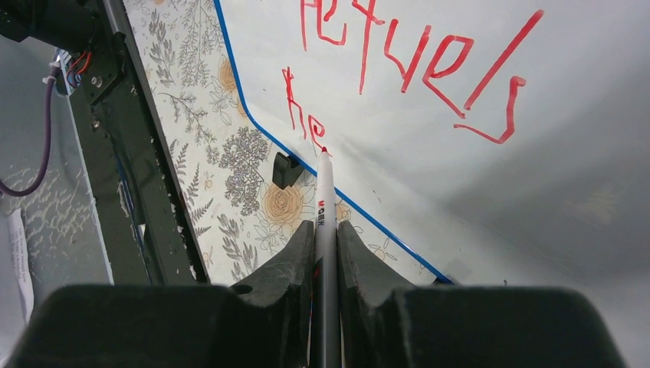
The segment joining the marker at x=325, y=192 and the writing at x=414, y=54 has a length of 7 centimetres.
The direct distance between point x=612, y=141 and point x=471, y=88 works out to 4 centimetres.
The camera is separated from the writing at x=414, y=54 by 13 centimetres.
